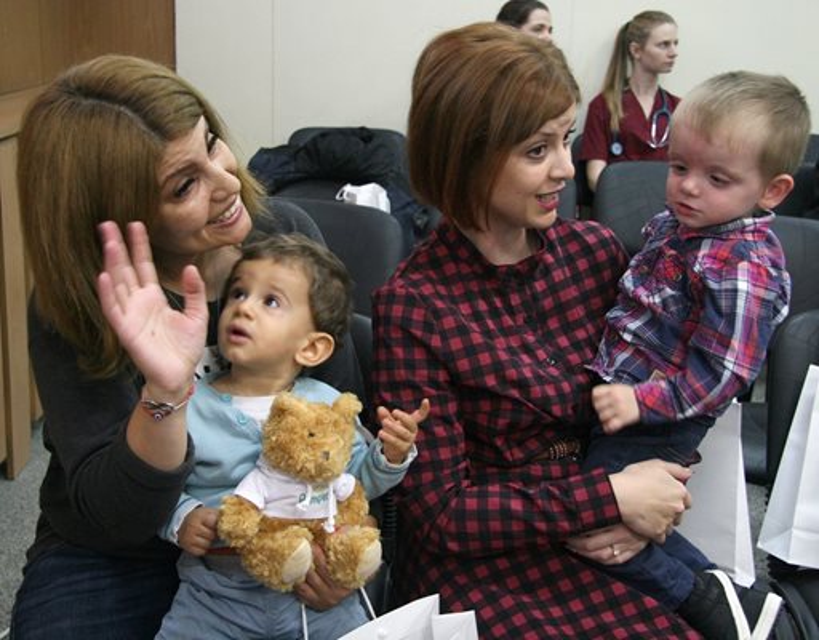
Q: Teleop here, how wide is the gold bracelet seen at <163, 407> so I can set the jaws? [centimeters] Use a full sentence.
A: The width of the gold bracelet seen at <163, 407> is 5.4 centimeters.
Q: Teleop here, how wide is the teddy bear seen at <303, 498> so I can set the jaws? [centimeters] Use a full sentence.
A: The width of the teddy bear seen at <303, 498> is 16.0 centimeters.
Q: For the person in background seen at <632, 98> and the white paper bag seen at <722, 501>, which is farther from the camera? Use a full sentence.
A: From the camera's viewpoint, the farther of the person in background seen at <632, 98> and the white paper bag seen at <722, 501> is the person in background.
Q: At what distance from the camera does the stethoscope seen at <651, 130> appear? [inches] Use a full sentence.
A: The stethoscope seen at <651, 130> appears at a camera distance of 165.1 inches.
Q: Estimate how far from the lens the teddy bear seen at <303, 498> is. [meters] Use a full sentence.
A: The z-distance from the camera to the teddy bear seen at <303, 498> is 1.677 meters.
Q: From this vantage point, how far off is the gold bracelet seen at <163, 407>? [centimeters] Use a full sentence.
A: The estimated depth of the gold bracelet seen at <163, 407> from the camera is 156.4 centimeters.
